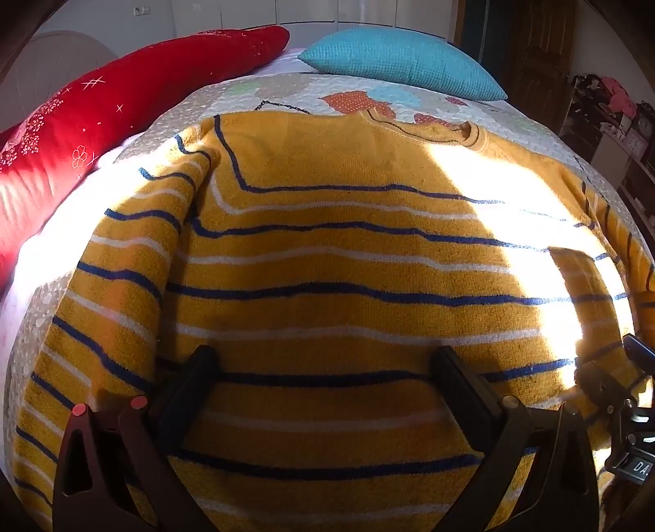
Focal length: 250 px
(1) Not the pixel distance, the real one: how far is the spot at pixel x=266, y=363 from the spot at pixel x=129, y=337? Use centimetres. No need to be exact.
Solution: 6
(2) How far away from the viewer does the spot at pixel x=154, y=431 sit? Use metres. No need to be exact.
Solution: 0.05
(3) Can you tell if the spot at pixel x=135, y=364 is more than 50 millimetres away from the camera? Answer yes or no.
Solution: Yes
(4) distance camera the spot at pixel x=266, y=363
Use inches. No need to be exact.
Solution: 4
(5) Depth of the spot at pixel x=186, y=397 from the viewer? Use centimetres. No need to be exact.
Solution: 7
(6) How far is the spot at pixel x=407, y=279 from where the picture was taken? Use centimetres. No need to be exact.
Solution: 12
